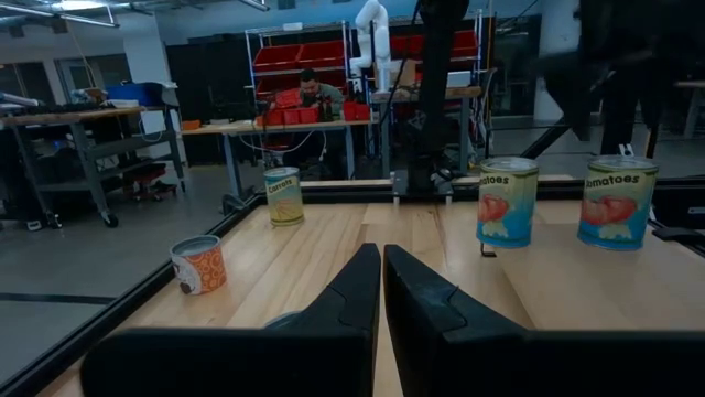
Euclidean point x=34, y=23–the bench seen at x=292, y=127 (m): 4.22
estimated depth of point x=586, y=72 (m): 0.37
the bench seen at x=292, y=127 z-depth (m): 2.91
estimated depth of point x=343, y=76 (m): 3.69
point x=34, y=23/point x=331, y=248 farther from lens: point x=34, y=23
